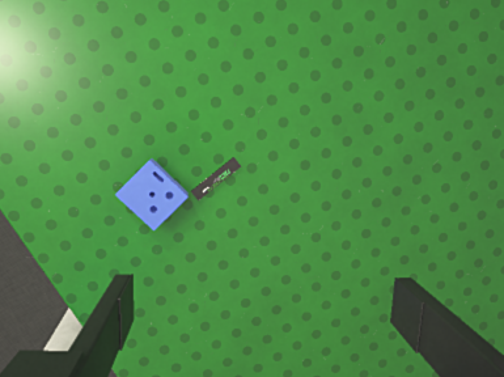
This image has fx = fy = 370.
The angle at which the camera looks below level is 75 degrees.
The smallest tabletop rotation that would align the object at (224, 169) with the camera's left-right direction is 38 degrees.
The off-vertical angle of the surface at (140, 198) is 90 degrees.
